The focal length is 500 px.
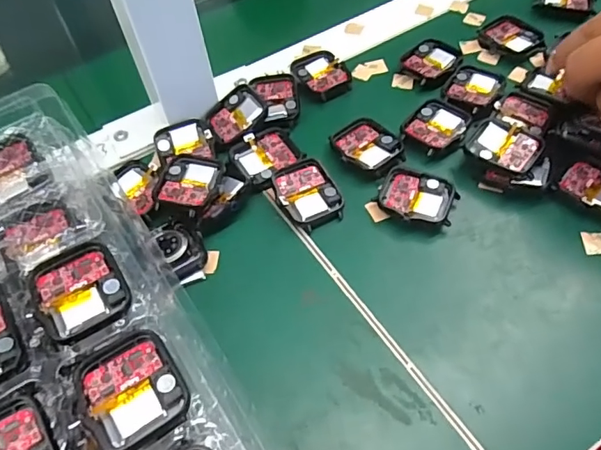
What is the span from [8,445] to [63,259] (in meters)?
0.08

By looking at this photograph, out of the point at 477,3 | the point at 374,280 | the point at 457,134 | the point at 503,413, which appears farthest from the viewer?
the point at 477,3

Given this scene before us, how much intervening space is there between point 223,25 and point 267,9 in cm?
11.3

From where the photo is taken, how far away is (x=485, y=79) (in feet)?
1.19

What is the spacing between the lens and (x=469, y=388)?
24.7 cm

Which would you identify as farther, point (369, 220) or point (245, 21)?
point (245, 21)

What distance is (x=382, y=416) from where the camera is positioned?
241 millimetres

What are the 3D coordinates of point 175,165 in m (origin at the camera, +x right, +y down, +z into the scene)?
(-0.080, -0.038, 0.318)

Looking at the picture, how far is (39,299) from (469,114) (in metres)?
0.28

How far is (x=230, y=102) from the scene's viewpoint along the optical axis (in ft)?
1.17

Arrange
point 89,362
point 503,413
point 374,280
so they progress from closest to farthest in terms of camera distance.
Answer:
point 89,362 → point 503,413 → point 374,280

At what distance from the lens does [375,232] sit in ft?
1.00

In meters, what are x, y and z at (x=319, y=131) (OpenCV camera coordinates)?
(0.014, -0.066, 0.350)

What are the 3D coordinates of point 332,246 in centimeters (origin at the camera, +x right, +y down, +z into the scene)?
(1.9, 1.3, 29.9)

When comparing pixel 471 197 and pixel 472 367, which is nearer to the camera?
pixel 472 367

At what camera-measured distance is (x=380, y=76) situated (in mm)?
386

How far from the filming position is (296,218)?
30.5 centimetres

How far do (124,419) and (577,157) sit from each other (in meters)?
0.30

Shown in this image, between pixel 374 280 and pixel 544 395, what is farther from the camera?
pixel 374 280

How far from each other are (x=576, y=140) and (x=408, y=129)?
10.7 cm

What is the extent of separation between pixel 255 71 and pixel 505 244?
23.0 cm

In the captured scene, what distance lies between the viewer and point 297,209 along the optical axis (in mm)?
307

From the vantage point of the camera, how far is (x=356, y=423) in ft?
0.79
